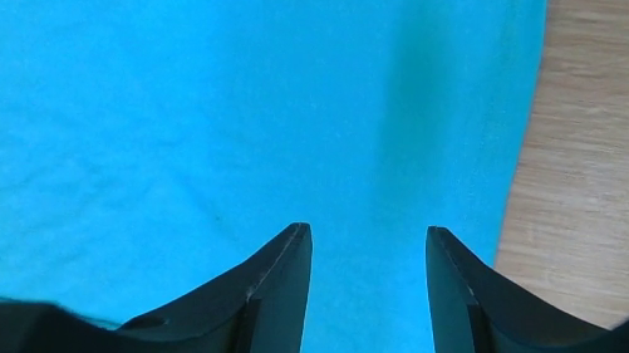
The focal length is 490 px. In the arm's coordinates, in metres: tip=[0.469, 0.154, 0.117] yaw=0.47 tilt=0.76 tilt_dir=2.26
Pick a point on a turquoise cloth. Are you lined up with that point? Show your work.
Turquoise cloth: at (178, 102)
Spot straight below the gripper: (409, 184)
Error right in the image ≈ -0.122 m
Error up in the image ≈ 0.041 m
Image right, in the arm's axes = (cos(yaw), sin(yaw)) = (cos(0.47), sin(0.47)) = (0.892, 0.453)
Image up, in the arm's axes = (-sin(yaw), cos(yaw)) = (-0.453, 0.892)
Move = error right × image right + error up × image up = -0.122 × (0.892, 0.453) + 0.041 × (-0.453, 0.892) = (-0.127, -0.019) m
New position = tip + move = (0.469, 0.154) + (-0.127, -0.019) = (0.342, 0.135) m
Length of the move = √((-0.127)² + (-0.019)²) = 0.128 m
Lined up (within 0.02 m)? 0.128 ≥ 0.02, so no
